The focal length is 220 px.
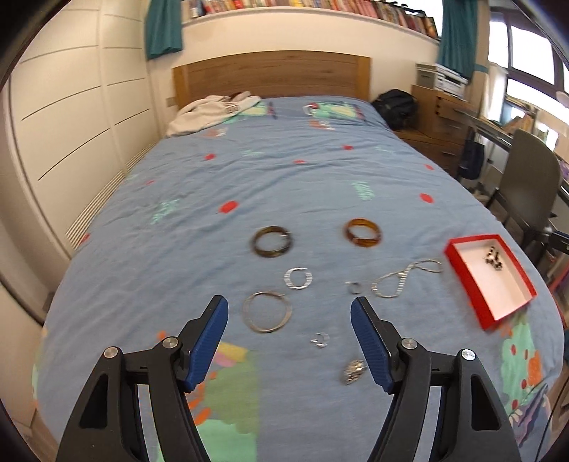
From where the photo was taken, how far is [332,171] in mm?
636

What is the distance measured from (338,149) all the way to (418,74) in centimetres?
155.0

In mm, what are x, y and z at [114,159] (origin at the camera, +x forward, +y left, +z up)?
(961, 1078, 516)

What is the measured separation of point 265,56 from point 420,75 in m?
1.326

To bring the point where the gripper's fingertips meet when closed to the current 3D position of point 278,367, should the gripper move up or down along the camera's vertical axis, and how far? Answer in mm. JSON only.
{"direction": "down", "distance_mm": 132}

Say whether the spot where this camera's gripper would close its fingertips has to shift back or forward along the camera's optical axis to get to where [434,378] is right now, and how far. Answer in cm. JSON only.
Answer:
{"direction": "back", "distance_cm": 7.2}

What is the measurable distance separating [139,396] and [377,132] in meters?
1.373

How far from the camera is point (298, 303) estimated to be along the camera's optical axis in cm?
32.5

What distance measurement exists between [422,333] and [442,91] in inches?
75.35

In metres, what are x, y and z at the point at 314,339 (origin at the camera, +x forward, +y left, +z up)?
(0.285, -0.036, -0.137)

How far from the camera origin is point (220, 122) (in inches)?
43.49

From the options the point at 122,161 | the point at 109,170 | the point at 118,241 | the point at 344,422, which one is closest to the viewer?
the point at 344,422

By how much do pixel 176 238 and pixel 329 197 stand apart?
1.221 ft

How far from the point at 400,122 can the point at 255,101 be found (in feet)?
3.615

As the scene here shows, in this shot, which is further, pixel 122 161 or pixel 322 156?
pixel 122 161

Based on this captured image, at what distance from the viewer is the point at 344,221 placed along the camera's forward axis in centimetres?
45.6

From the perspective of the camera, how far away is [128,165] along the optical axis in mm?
1130

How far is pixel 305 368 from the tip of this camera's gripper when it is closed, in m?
0.185

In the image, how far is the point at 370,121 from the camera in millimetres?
1159

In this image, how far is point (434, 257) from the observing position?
379 millimetres

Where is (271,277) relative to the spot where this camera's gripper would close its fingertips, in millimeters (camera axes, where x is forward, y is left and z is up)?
(229, 28, -23)

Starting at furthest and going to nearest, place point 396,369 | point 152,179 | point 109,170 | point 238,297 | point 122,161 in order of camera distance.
point 122,161, point 109,170, point 152,179, point 238,297, point 396,369

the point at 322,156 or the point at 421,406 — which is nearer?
the point at 421,406

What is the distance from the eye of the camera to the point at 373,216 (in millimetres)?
473

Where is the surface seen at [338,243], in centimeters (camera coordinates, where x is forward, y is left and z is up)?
(40.9, -9.4, -0.2)

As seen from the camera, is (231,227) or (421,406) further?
(231,227)

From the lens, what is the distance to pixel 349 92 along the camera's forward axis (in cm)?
141.6
